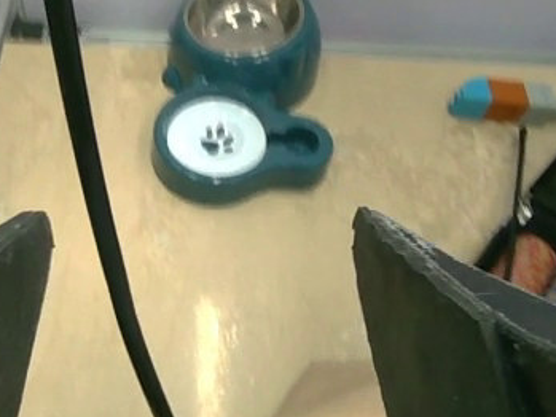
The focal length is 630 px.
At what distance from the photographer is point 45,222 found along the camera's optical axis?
144 millimetres

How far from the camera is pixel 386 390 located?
5.17 inches

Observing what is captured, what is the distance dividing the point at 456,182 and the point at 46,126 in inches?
15.57

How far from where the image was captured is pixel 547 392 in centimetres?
7.1

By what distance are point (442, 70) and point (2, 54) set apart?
47.3 centimetres

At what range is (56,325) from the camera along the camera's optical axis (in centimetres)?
48.4

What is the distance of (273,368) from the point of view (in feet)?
1.632

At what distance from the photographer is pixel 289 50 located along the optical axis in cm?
58.2

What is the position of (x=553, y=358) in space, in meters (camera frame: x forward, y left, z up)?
(0.070, -0.028, -0.015)

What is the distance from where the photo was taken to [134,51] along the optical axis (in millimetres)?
644

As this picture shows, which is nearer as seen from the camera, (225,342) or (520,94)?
(225,342)

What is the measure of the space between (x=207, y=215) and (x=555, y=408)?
0.496 m

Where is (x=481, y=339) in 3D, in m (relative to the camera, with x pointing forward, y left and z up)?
(0.086, -0.026, -0.017)

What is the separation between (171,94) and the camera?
622 millimetres

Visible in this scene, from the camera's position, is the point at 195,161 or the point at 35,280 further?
the point at 195,161

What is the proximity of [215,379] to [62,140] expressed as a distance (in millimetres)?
261

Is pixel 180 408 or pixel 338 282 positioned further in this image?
pixel 338 282
